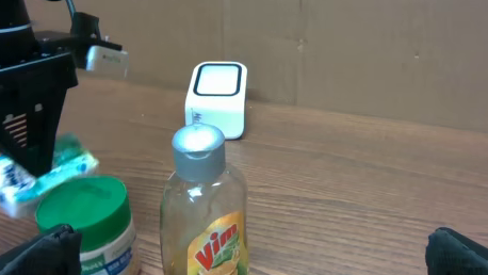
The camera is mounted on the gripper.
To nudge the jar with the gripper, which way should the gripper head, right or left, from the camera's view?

left

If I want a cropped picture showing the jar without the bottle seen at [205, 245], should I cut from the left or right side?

right

